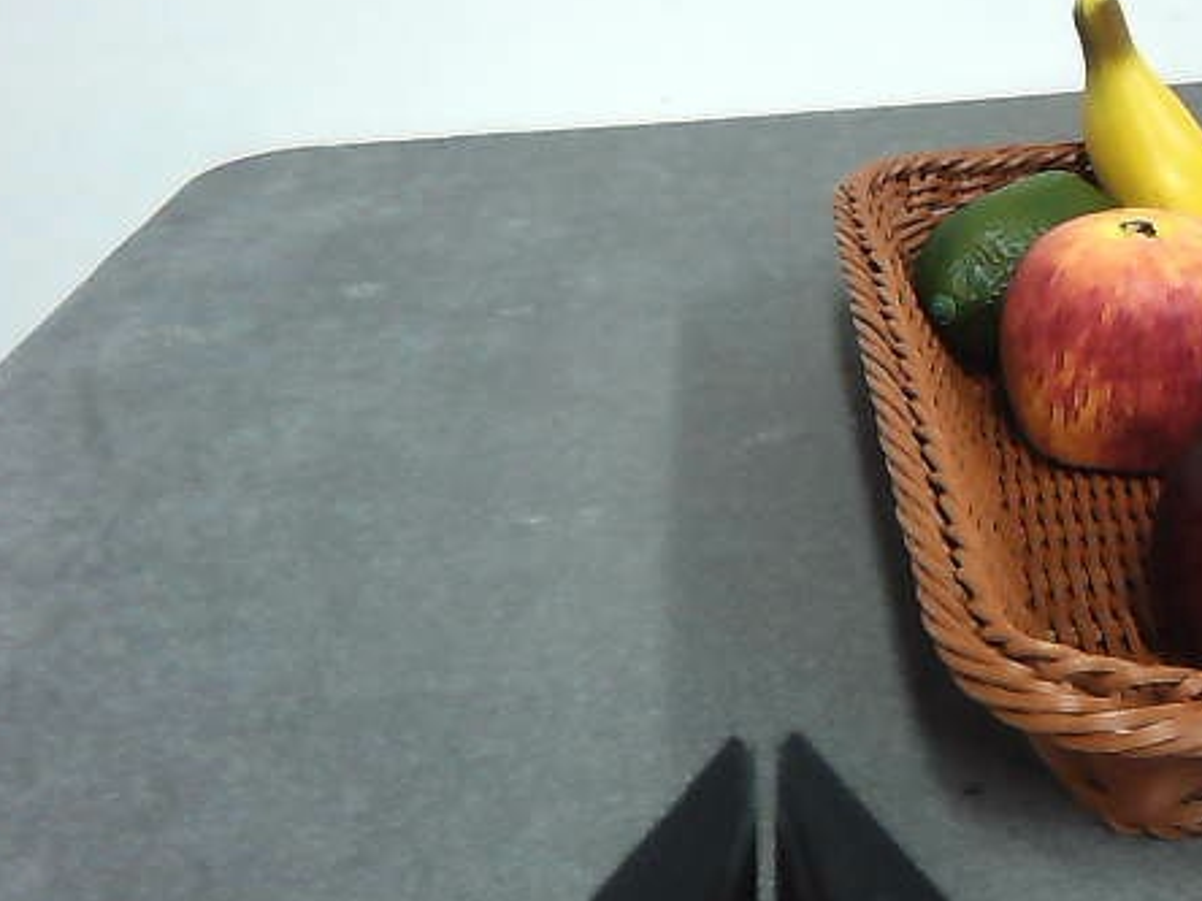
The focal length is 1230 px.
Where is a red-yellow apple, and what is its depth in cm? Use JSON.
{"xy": [1130, 320], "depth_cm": 31.9}
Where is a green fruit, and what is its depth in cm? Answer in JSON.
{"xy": [967, 261], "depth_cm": 38.5}
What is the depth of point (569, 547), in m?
0.358
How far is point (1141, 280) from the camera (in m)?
0.320
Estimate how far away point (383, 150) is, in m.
0.693
